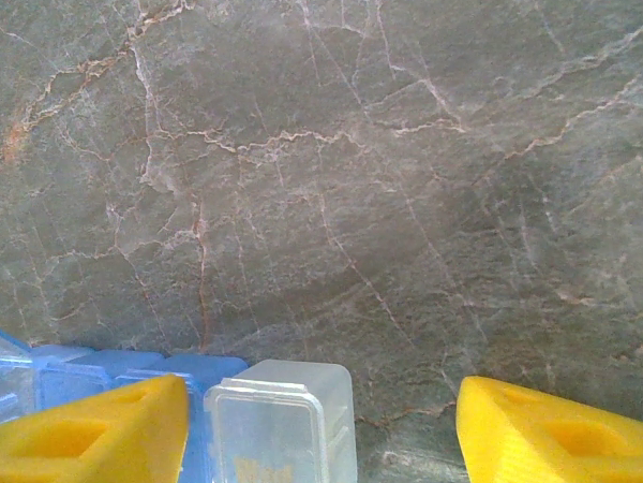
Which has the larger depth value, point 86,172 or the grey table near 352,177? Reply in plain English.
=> Between point 86,172 and the grey table near 352,177, the greater distance from the camera belongs to point 86,172.
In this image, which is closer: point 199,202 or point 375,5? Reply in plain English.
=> Of point 199,202 and point 375,5, the one in front from the camera's view is point 375,5.
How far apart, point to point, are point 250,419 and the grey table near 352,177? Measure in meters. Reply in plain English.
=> The vector from point 250,419 to the grey table near 352,177 has a length of 0.058 m.
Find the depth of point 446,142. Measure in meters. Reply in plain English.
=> Measured from the camera, point 446,142 is 0.091 m away.
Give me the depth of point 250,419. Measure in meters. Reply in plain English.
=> From the viewpoint of this photo, point 250,419 is 0.088 m away.
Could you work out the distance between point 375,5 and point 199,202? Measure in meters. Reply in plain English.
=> The real-world distance between point 375,5 and point 199,202 is approximately 0.067 m.
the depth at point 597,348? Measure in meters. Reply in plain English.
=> The z-distance from the camera to point 597,348 is 0.083 m.
